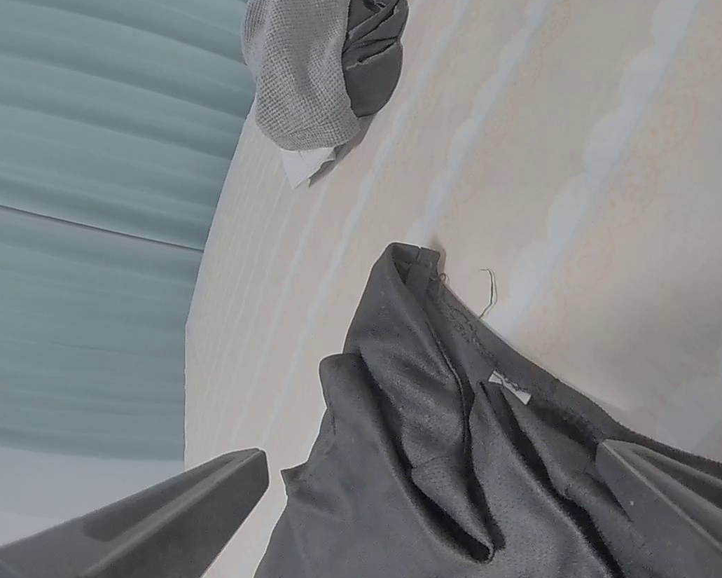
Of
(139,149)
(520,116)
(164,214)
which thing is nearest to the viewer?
(520,116)

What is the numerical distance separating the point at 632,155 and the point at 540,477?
0.368 ft

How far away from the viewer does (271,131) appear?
11.14 inches

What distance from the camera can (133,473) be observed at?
2.067 meters

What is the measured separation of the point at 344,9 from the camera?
0.841 ft

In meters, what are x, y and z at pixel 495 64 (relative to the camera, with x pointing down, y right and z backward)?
(-0.117, 0.067, -0.161)

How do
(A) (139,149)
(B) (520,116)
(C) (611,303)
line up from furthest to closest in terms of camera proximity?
(A) (139,149), (B) (520,116), (C) (611,303)

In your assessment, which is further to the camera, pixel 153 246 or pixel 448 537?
pixel 153 246

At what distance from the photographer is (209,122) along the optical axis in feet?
4.209

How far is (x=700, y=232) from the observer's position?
7.6 centimetres

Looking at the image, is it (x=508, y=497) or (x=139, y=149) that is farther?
(x=139, y=149)

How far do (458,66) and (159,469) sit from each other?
2773 millimetres

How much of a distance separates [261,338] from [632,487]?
40.9 cm

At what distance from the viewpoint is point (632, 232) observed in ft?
0.313

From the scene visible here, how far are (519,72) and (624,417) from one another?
0.155 metres

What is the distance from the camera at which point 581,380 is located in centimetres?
10.5

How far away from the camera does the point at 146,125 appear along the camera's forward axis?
3.983 ft

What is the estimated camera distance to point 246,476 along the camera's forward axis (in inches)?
3.41

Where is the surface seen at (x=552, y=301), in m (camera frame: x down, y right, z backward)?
(0.005, 0.069, -0.119)

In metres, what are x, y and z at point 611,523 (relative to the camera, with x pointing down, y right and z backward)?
(0.065, 0.065, -0.074)

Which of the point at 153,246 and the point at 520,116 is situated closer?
the point at 520,116

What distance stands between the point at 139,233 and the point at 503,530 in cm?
168.2

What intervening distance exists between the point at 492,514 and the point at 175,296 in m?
1.788
